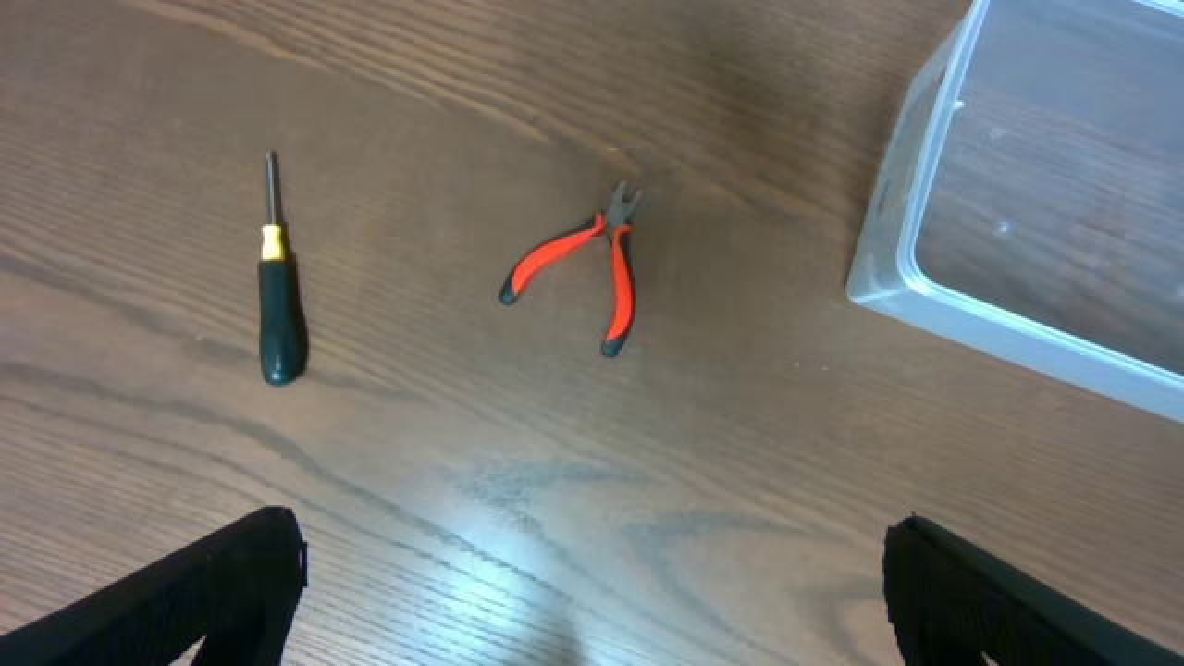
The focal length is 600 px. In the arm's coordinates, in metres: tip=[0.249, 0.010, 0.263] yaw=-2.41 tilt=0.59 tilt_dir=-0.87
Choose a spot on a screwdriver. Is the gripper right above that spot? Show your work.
Screwdriver: at (282, 317)
Going straight down, the gripper lands at: (584, 449)
Error right in the image ≈ -0.183 m
Error up in the image ≈ 0.076 m
Image right, in the arm's axes = (cos(yaw), sin(yaw)) = (cos(-2.41), sin(-2.41)) = (-0.744, -0.668)
Image up, in the arm's axes = (-sin(yaw), cos(yaw)) = (0.668, -0.744)
Move = error right * image right + error up * image up = -0.183 * (-0.744, -0.668) + 0.076 * (0.668, -0.744) = (0.187, 0.066) m
Target = tip + move = (0.249, 0.010) + (0.187, 0.066) = (0.436, 0.076) m
Distance to move = sqrt(0.187^2 + 0.066^2) = 0.198 m
Lined up (within 0.02 m)? 0.198 >= 0.02, so no
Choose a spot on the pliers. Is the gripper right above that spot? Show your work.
Pliers: at (611, 224)
Going straight down, the gripper lands at: (584, 449)
Error right in the image ≈ 0.014 m
Error up in the image ≈ 0.139 m
Image right, in the arm's axes = (cos(yaw), sin(yaw)) = (cos(-2.41), sin(-2.41)) = (-0.744, -0.668)
Image up, in the arm's axes = (-sin(yaw), cos(yaw)) = (0.668, -0.744)
Move = error right * image right + error up * image up = 0.014 * (-0.744, -0.668) + 0.139 * (0.668, -0.744) = (0.082, -0.113) m
Target = tip + move = (0.249, 0.010) + (0.082, -0.113) = (0.331, -0.103) m
Distance to move = sqrt(0.082^2 + (-0.113)^2) = 0.140 m
Lined up (within 0.02 m)? 0.140 >= 0.02, so no
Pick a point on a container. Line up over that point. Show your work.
Container: at (1022, 250)
Going straight down, the gripper lands at: (584, 449)
Error right in the image ≈ 0.278 m
Error up in the image ≈ 0.129 m
Image right, in the arm's axes = (cos(yaw), sin(yaw)) = (cos(-2.41), sin(-2.41)) = (-0.744, -0.668)
Image up, in the arm's axes = (-sin(yaw), cos(yaw)) = (0.668, -0.744)
Move = error right * image right + error up * image up = 0.278 * (-0.744, -0.668) + 0.129 * (0.668, -0.744) = (-0.121, -0.282) m
Target = tip + move = (0.249, 0.010) + (-0.121, -0.282) = (0.128, -0.272) m
Distance to move = sqrt((-0.121)^2 + (-0.282)^2) = 0.307 m
Lined up before the move (within 0.02 m)? 0.307 >= 0.02, so no
